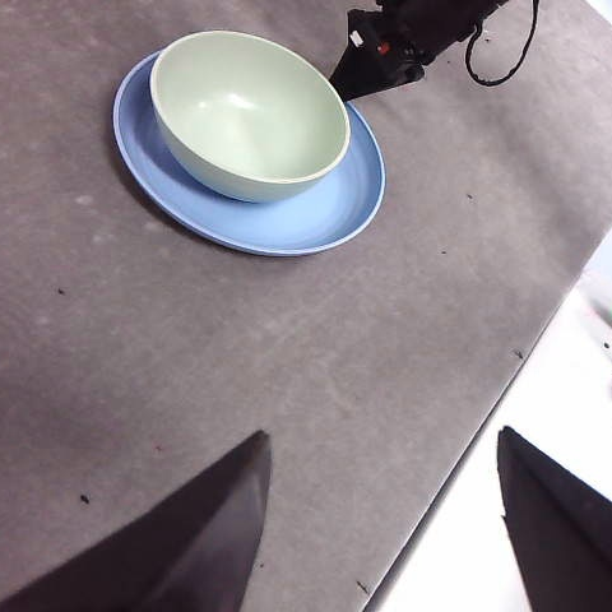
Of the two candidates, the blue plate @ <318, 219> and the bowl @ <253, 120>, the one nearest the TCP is the blue plate.
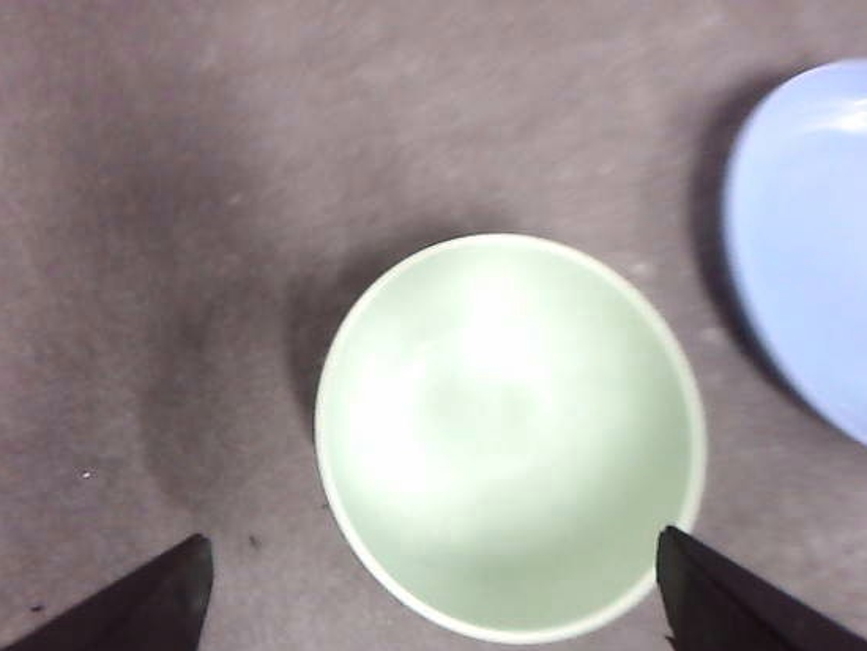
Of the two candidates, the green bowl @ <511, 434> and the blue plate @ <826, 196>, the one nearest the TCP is the green bowl.
